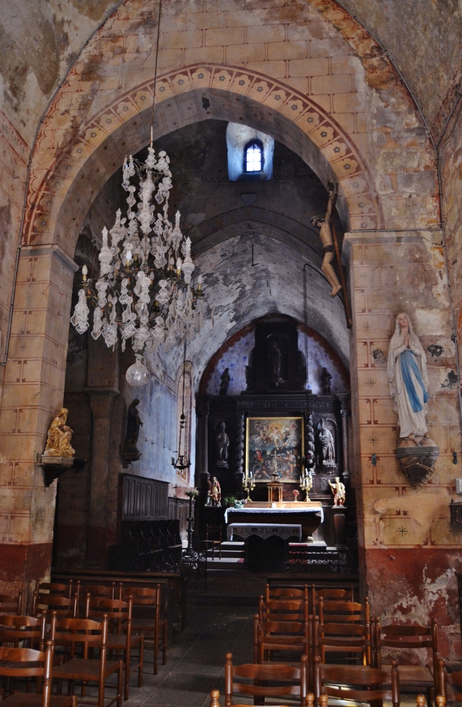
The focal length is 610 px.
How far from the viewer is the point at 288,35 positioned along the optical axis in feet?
30.4

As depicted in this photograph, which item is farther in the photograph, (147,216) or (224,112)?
(224,112)

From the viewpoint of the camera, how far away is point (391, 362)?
7695 mm

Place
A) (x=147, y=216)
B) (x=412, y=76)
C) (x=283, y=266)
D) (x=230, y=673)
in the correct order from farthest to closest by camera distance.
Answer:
(x=283, y=266) > (x=412, y=76) > (x=147, y=216) > (x=230, y=673)

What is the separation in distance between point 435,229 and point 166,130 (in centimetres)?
474

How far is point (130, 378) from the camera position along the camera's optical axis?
7.45 meters

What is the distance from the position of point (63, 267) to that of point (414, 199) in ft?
17.2

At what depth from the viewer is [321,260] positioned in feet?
44.0

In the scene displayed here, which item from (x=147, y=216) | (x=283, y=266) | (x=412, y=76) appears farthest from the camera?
(x=283, y=266)

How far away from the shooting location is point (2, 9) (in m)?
8.06

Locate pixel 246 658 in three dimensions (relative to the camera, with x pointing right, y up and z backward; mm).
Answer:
(186, -3652, -7254)

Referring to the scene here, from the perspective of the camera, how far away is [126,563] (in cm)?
1238

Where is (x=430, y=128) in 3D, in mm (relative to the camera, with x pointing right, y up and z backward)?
(2782, 3140, -8469)

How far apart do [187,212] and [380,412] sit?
819cm

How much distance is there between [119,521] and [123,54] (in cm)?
905

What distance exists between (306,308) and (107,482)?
9.40 meters

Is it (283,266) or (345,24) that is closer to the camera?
(345,24)

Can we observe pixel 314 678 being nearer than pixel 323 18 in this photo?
Yes

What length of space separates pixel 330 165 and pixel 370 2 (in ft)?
7.92

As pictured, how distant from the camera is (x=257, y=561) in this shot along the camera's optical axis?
45.4ft

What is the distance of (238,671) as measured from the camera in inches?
138

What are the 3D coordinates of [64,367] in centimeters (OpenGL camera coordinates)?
(-250, -21, -911)

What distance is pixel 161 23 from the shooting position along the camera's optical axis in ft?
31.6
